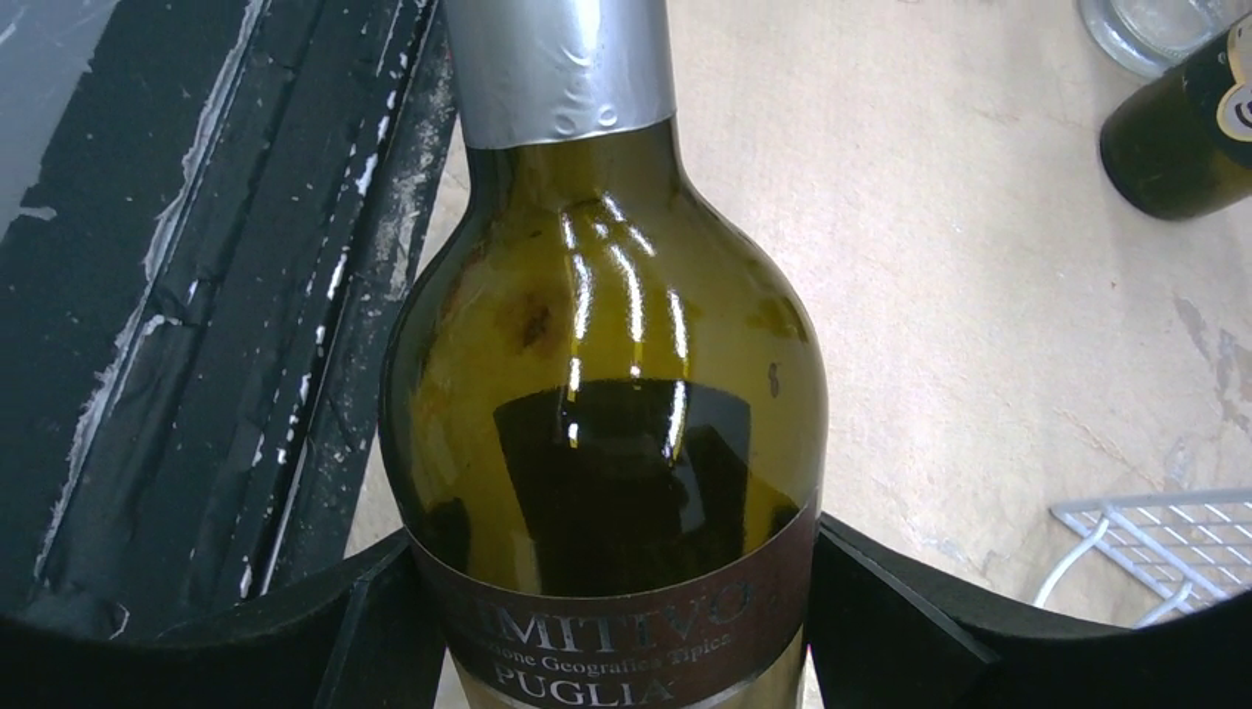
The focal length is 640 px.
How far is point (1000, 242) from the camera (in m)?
0.31
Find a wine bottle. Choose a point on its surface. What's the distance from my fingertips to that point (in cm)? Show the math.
Where the fingertips would meet: pixel (627, 520), depth ≈ 14.6 cm
Wine bottle: pixel (601, 432), depth ≈ 7.9 cm
Forward = object depth - fingertip depth = 7.9 - 14.6 = -6.7 cm
Right of the fingertips ≈ -0.2 cm
Down from the fingertips ≈ -2.7 cm
Straight-line distance = √(forward² + right² + down²) = √((-6.7)² + (-0.2)² + (-2.7)²) = 7.2 cm
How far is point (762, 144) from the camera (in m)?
0.30
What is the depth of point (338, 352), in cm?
24.5
